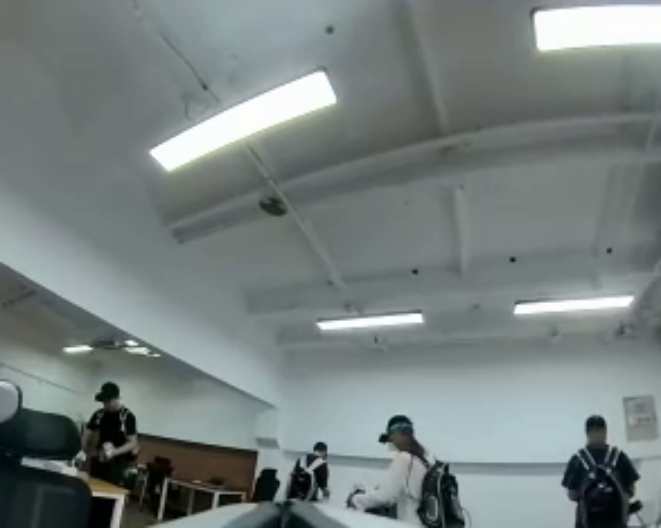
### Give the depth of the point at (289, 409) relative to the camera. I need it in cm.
499 centimeters

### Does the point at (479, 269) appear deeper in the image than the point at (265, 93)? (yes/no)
yes

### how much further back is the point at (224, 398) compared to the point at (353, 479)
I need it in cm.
129 centimeters

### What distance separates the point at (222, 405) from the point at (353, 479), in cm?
260 centimeters

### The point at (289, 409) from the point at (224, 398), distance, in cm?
127 centimeters

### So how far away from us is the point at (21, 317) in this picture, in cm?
504 centimeters

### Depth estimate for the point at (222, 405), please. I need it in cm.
532 centimeters

